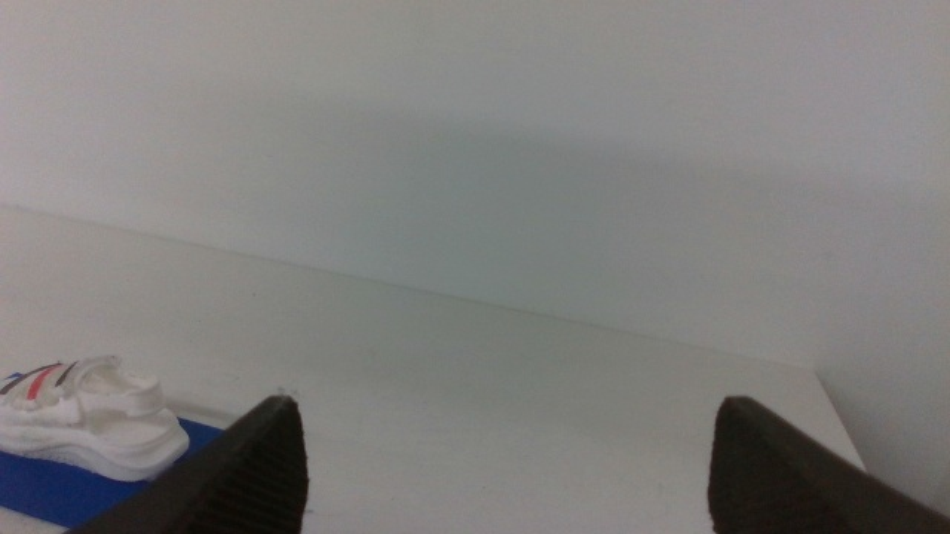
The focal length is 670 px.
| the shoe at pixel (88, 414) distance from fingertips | 13.7 in |
